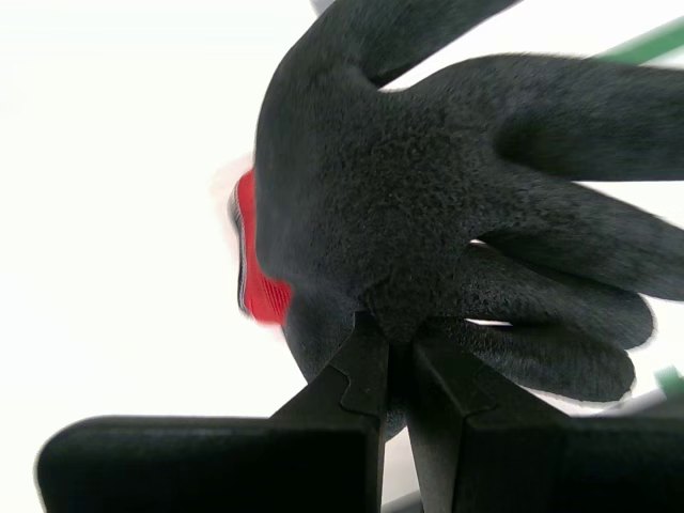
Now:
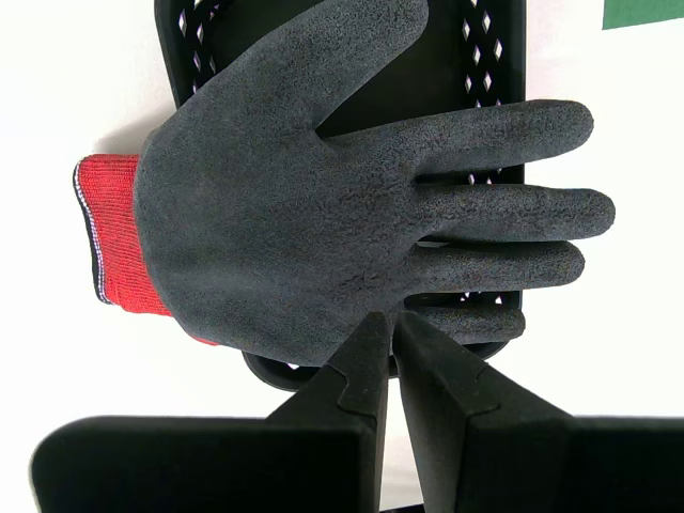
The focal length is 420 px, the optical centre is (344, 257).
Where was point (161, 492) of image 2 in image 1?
on the gripper
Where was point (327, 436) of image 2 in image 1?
on the gripper
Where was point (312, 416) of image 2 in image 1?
on the gripper
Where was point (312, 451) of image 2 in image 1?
on the gripper
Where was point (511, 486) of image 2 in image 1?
on the gripper
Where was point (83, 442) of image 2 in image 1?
on the gripper
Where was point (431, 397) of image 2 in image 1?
on the gripper
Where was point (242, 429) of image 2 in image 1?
on the gripper
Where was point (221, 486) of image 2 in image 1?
on the gripper
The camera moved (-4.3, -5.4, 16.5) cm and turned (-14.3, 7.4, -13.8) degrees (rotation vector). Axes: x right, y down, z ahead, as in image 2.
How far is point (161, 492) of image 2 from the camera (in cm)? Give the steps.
Same point in image 1: it moves with the camera, so can't triangulate
Depth ≈ 3.5 cm
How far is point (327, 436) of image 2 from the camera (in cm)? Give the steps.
Same point in image 1: it moves with the camera, so can't triangulate
Depth ≈ 3.3 cm
